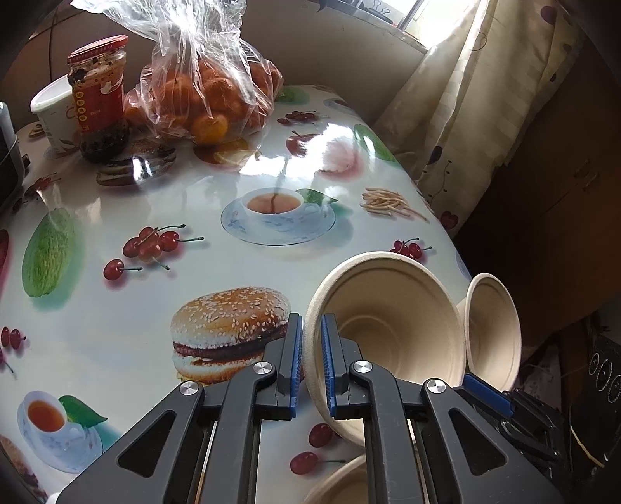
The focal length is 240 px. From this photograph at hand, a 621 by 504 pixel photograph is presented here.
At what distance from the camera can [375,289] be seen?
6.65 inches

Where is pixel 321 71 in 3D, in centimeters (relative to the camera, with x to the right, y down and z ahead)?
(2.8, -41.4, 40.4)

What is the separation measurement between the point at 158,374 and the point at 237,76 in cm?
29.0

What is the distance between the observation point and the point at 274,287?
17.9 cm

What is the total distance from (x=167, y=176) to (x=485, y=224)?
94.1 cm

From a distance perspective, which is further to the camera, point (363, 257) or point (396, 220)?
point (396, 220)

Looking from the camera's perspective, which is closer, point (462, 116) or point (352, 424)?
point (352, 424)

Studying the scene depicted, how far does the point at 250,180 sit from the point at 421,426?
234mm

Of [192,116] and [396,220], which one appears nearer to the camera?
[192,116]

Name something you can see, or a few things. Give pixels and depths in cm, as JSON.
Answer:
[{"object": "smaller bowl", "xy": [388, 329], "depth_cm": 18.0}]

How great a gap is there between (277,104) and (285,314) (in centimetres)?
33.0

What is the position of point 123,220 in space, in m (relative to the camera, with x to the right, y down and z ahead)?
(-0.158, -0.034, 0.156)

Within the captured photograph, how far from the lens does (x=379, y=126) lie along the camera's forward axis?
0.56m

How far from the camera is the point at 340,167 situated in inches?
11.05

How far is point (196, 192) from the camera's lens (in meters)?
0.20

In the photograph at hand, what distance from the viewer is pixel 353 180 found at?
276 mm

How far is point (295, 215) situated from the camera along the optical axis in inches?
8.70

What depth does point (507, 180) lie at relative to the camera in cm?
59.0
